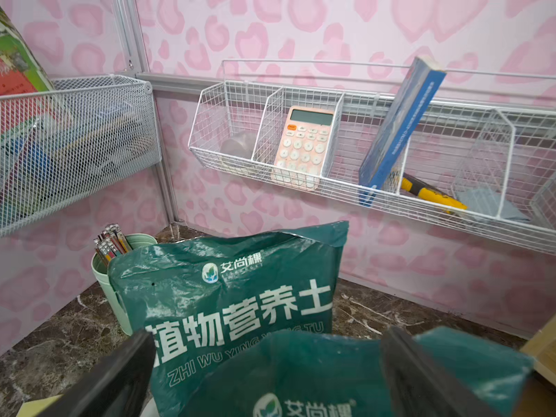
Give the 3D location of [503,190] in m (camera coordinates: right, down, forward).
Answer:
(0.258, -0.019, 0.284)

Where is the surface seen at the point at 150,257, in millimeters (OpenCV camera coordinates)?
(-125, 45, 221)

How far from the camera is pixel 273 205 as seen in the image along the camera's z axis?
619 mm

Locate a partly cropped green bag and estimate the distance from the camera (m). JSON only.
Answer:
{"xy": [312, 375], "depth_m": 0.132}

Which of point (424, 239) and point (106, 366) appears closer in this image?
point (106, 366)

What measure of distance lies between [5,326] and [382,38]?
2.797ft

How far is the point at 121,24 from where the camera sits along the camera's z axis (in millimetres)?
504

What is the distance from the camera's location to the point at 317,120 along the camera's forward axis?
41.9 centimetres

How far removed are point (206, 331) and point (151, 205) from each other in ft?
1.977

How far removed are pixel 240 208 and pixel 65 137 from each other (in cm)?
39.6

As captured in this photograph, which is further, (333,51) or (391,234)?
(391,234)

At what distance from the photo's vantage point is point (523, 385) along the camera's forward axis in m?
0.118

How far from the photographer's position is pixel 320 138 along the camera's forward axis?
0.410 meters

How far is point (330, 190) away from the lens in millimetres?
380

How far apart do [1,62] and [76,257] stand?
15.02 inches

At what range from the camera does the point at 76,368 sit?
1.270 ft

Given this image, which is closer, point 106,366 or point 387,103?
point 106,366

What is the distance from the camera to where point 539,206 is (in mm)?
383
